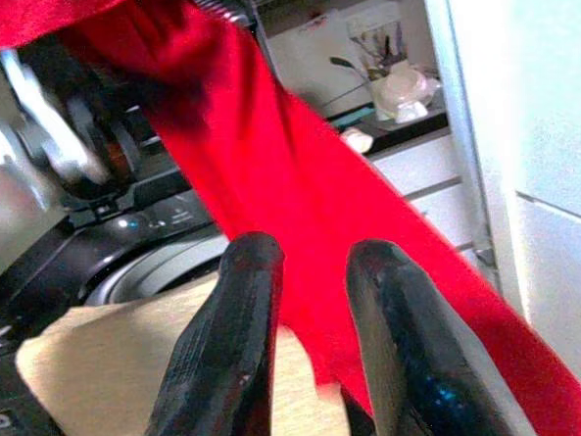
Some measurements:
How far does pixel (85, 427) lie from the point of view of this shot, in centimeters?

It's roughly 43.9 cm from the lens.

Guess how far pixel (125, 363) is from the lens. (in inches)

Around 16.8 in.

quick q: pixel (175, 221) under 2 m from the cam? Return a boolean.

true

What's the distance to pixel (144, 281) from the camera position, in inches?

Around 31.3 in.

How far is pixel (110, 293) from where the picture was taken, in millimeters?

That's 713 mm.

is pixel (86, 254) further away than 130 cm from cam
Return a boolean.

false

